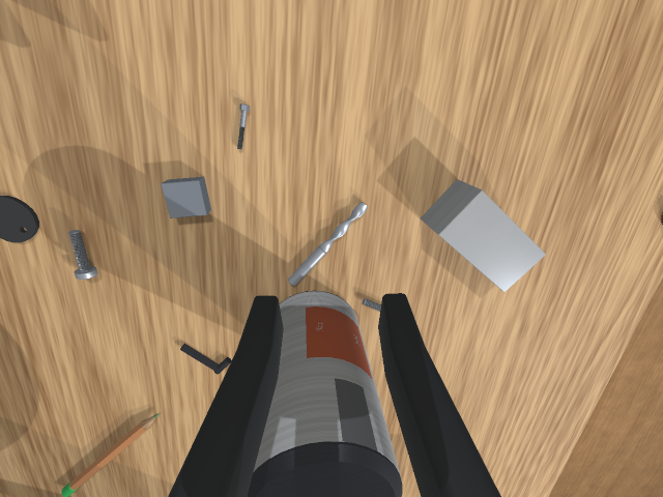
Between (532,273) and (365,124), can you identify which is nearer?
(365,124)

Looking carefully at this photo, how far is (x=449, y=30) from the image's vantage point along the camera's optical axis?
7.02 inches

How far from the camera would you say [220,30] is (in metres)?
0.169

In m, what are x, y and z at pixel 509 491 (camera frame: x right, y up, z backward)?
(0.184, -0.252, -0.343)

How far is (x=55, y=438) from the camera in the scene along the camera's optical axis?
263 mm

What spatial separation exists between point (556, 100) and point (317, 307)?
190 millimetres

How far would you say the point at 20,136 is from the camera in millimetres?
180

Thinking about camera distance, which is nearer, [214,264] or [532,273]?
[214,264]

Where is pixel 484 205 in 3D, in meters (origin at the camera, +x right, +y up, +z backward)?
(0.085, 0.024, -0.185)

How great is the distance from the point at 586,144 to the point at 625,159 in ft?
0.103

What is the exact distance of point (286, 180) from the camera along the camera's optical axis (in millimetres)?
201

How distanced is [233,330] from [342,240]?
0.338 ft

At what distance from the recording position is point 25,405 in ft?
0.815

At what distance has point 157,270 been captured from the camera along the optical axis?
0.710ft

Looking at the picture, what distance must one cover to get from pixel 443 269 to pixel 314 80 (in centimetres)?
14.9

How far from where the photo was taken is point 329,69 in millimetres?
181
